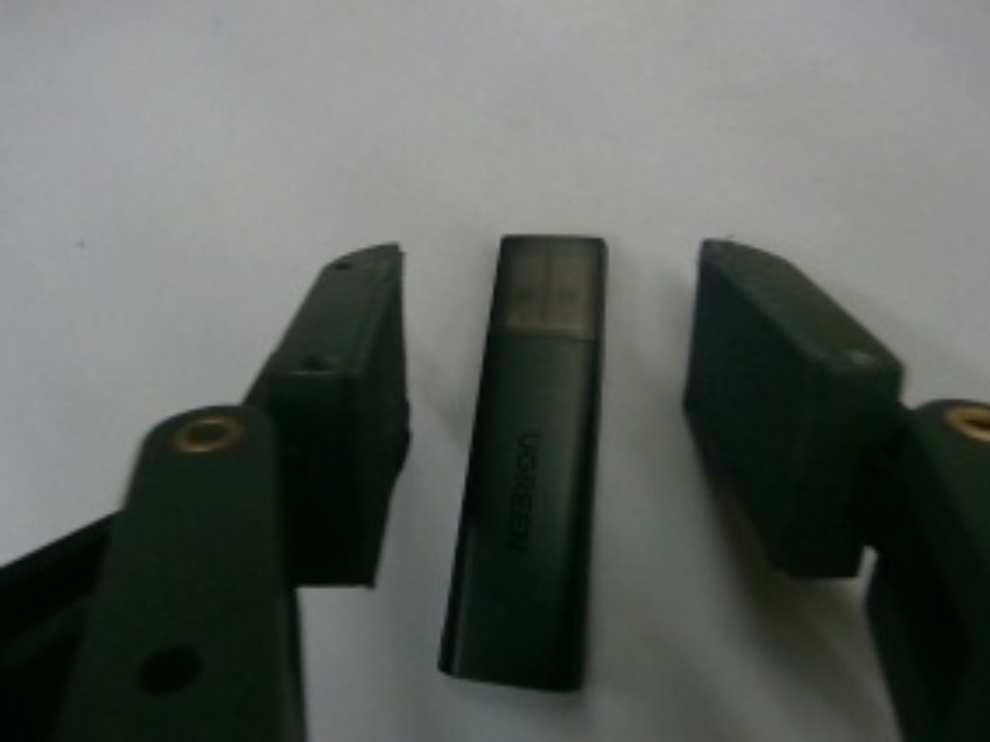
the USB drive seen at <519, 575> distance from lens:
10 cm
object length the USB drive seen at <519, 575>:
6 cm
